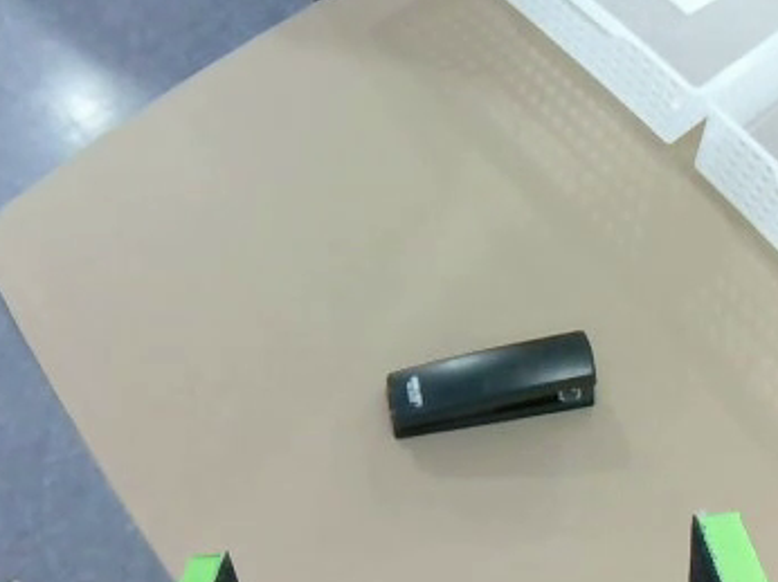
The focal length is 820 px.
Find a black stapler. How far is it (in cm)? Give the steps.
Position in the image: (527, 378)
Edges: (389, 407), (594, 366)
Size in pixels = √((594 - 389)² + (407 - 366)²) = 209 px
Actual size ≈ 11.3 cm
Distance = focal length · actual size / size in pixels = 820 · 11.3 / 209 = 44.3 cm
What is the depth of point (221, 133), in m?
0.552
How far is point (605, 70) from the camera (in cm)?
54.2
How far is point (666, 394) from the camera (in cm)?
47.5
